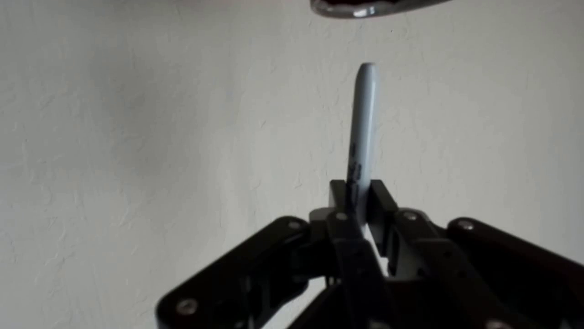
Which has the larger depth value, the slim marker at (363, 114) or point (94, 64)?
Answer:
Point (94, 64)
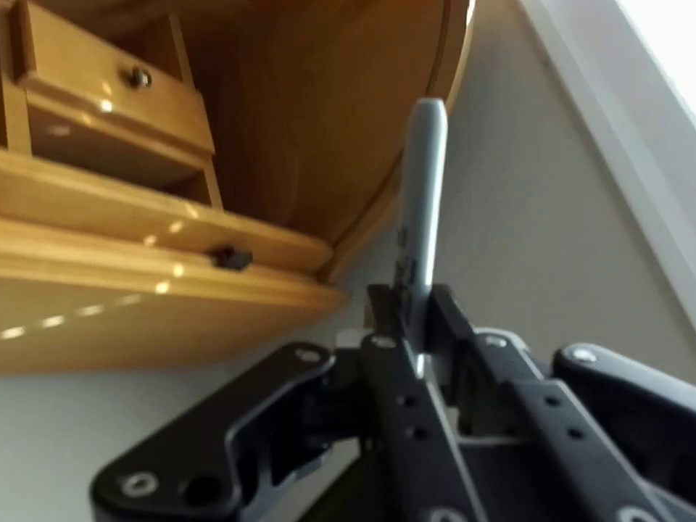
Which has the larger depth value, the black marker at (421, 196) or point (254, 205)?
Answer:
Point (254, 205)
